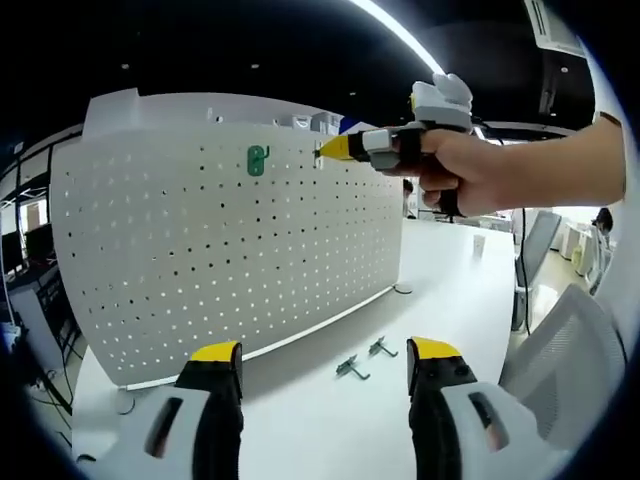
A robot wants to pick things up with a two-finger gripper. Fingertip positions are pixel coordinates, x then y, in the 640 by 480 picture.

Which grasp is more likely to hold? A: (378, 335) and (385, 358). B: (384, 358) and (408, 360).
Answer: A

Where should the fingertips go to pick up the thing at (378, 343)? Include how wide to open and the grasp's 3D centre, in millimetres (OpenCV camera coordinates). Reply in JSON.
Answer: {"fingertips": [[379, 336], [381, 358]], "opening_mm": 62, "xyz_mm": [102, 182, 337]}

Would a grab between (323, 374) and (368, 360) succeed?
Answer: Yes

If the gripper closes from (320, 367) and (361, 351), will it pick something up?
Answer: No

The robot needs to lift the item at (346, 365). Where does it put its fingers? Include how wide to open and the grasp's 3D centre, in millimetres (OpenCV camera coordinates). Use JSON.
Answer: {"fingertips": [[343, 352], [354, 385]], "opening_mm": 75, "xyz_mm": [40, 194, 292]}

